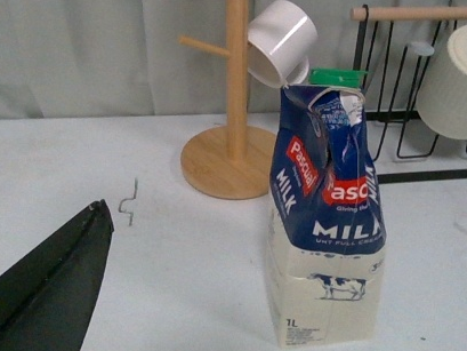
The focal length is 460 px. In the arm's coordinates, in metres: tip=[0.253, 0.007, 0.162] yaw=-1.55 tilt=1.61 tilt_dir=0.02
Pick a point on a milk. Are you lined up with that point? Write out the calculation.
Milk: at (327, 222)
Where the gripper would land if it went straight down: below the image
Offset right in the image ≈ 0.041 m
Offset up in the image ≈ 0.120 m
Image right, in the arm's axes = (cos(yaw), sin(yaw)) = (cos(-1.55), sin(-1.55)) = (0.021, -1.000)
Image up, in the arm's axes = (-sin(yaw), cos(yaw)) = (1.000, 0.021)
Move = offset right × image right + offset up × image up = 0.041 × (0.021, -1.000) + 0.120 × (1.000, 0.021) = (0.121, -0.038) m
Goal = tip + move = (0.253, 0.007) + (0.121, -0.038) = (0.374, -0.031) m
Distance to move = √(0.121² + (-0.038)²) = 0.127 m
Lined up (within 0.02 m)? 0.127 ≥ 0.02, so no
